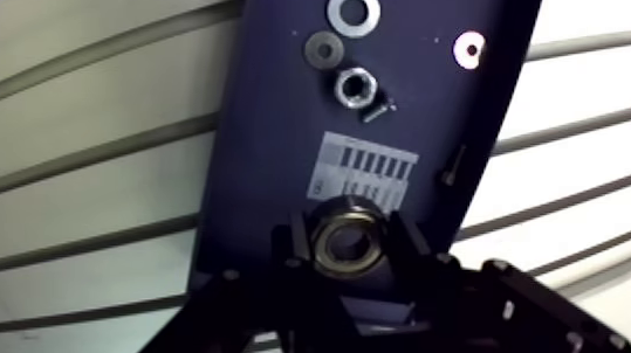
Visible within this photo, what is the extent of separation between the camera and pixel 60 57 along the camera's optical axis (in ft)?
0.631

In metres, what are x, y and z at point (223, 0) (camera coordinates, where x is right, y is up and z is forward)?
(-0.040, 0.080, 0.189)

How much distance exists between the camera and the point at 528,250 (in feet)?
0.885

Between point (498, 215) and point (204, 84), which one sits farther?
point (498, 215)

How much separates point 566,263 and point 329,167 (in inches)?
7.73

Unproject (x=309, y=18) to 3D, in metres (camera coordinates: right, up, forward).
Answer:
(-0.002, 0.070, 0.191)

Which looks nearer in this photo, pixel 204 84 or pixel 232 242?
pixel 204 84

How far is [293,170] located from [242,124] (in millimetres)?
34

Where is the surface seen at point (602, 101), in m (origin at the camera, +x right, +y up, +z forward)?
(0.178, 0.047, 0.233)

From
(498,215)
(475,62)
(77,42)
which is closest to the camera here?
(77,42)

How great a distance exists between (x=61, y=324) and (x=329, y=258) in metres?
0.200

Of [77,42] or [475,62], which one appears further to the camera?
[475,62]

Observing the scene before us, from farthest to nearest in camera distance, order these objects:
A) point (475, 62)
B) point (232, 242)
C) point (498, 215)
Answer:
point (498, 215) > point (232, 242) > point (475, 62)

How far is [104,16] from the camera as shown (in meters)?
0.183

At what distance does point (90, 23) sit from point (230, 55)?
0.227 ft

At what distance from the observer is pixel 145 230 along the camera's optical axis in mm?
236

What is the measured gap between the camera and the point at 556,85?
8.90 inches

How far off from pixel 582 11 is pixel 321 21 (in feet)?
0.499

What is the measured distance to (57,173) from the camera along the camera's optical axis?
21.3 cm

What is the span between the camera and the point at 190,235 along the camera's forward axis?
0.236 meters

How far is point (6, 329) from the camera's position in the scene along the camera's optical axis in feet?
0.826

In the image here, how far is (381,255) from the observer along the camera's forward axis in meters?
0.178

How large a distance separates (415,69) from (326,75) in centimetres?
4.3
